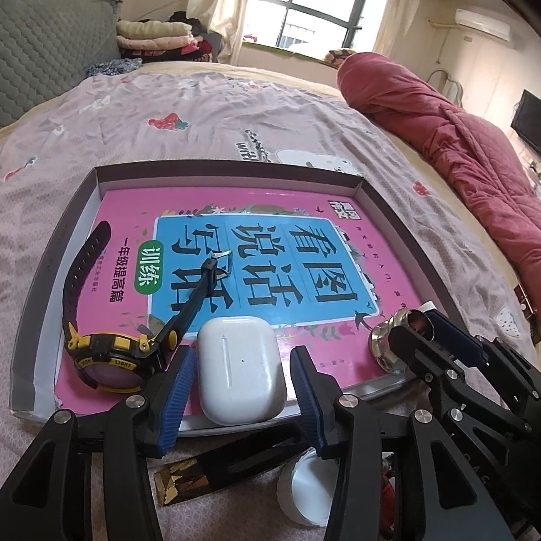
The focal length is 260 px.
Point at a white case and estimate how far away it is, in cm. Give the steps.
Location: (240, 371)
Edges: (198, 373), (282, 367)
Size in pixels = √((282 − 198)² + (373 − 367)²) = 84 px
Actual size ≈ 4.1 cm
Distance from the camera = focal length × actual size ÷ size in pixels = 260 × 4.1 ÷ 84 = 12.7 cm
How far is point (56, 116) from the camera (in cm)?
34.1
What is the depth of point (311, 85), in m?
1.07
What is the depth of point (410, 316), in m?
0.14
